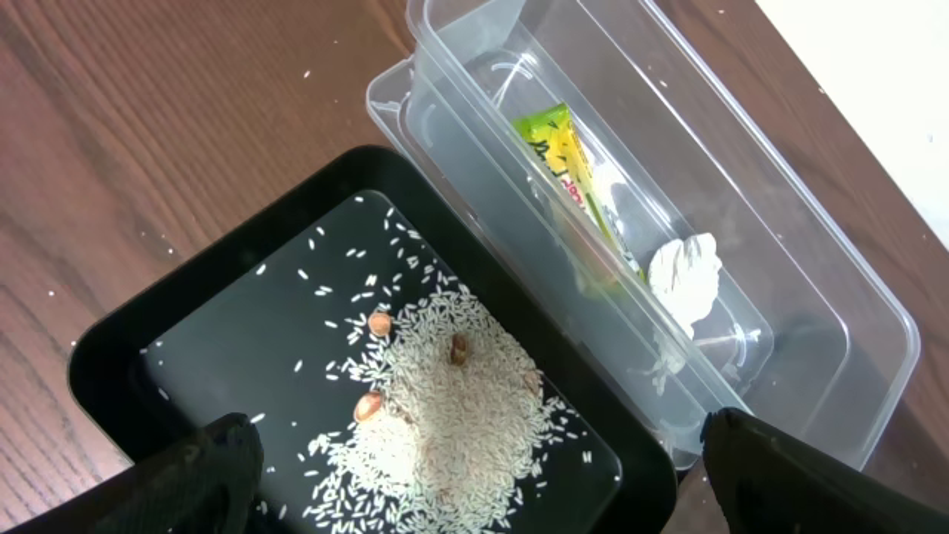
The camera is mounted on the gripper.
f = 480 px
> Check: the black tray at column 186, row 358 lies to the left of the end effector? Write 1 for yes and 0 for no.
1
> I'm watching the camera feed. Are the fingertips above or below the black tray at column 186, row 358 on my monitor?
Below.
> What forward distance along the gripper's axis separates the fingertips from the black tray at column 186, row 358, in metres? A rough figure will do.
0.14 m.
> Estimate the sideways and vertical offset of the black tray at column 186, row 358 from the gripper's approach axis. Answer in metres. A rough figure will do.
Left: 0.16 m, then down: 0.08 m.
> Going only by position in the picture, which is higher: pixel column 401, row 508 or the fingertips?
The fingertips.
